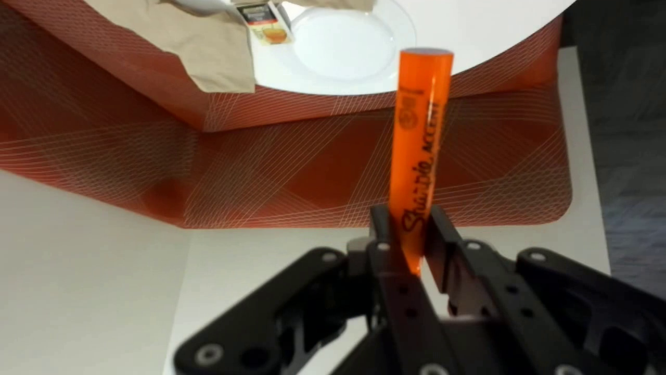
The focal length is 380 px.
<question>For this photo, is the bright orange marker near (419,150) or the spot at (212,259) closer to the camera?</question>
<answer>The bright orange marker near (419,150) is in front.</answer>
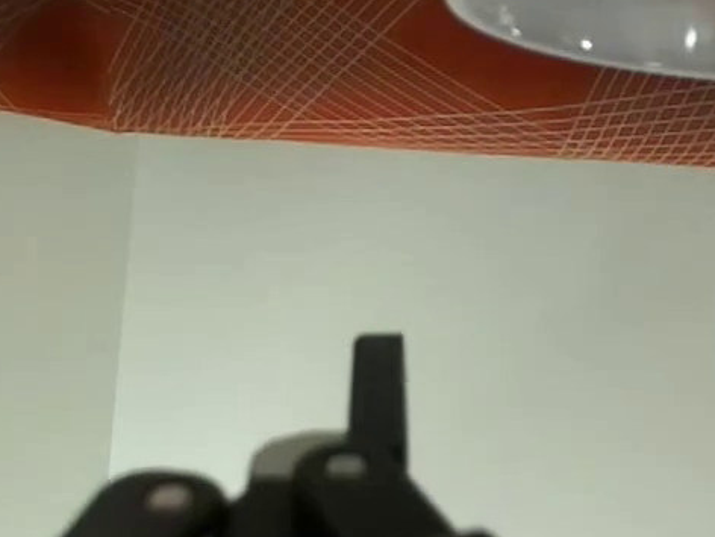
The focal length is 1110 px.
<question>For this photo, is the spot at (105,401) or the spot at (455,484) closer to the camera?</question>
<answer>The spot at (455,484) is in front.</answer>
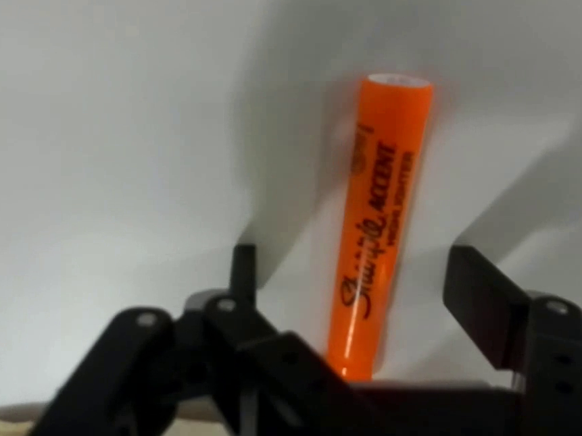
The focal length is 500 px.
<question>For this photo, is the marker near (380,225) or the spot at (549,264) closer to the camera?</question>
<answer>The marker near (380,225) is in front.</answer>
